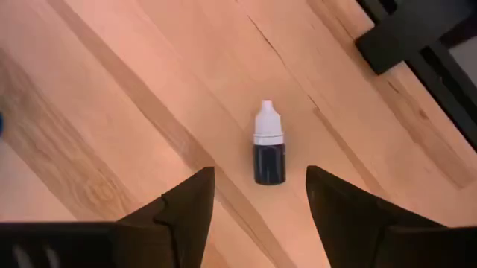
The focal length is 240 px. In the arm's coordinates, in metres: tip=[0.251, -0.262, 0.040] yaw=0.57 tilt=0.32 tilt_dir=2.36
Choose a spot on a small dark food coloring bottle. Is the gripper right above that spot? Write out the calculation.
Small dark food coloring bottle: at (269, 146)
Going straight down, the gripper lands at: (262, 167)
Gap right in the image ≈ 0.004 m
Gap up in the image ≈ 0.013 m
Image right, in the arm's axes = (cos(yaw), sin(yaw)) = (cos(0.57), sin(0.57)) = (0.842, 0.540)
Image up, in the arm's axes = (-sin(yaw), cos(yaw)) = (-0.540, 0.842)
Move = gap right × image right + gap up × image up = 0.004 × (0.842, 0.540) + 0.013 × (-0.540, 0.842) = (-0.004, 0.013) m
New position = tip + move = (0.251, -0.262) + (-0.004, 0.013) = (0.247, -0.249) m
Distance to move = √((-0.004)² + 0.013²) = 0.014 m
Lined up (within 0.02 m)? 0.014 < 0.02, so yes
